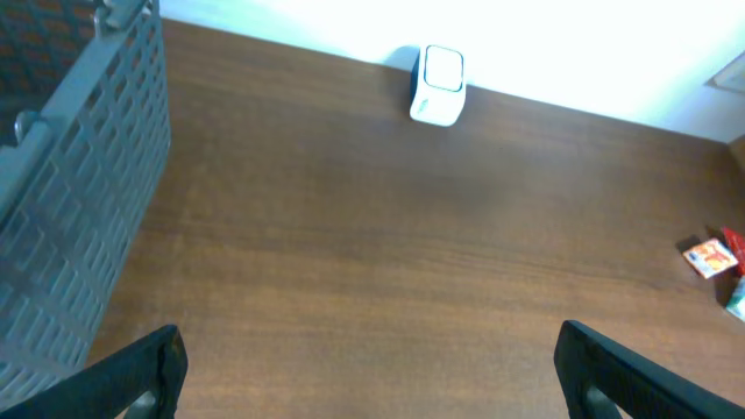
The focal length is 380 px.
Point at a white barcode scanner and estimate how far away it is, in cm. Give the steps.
Location: (438, 71)
Edge pixels: (436, 124), (439, 46)
Size in the image = √((439 − 436)² + (124 − 46)²) = 78 px
Real size ≈ 13.6 cm
Distance from the camera = focal length × real size ÷ size in the image = 380 × 13.6 ÷ 78 = 66.3 cm
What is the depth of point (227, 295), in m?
0.452
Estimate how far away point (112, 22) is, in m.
0.250
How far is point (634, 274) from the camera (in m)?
0.640
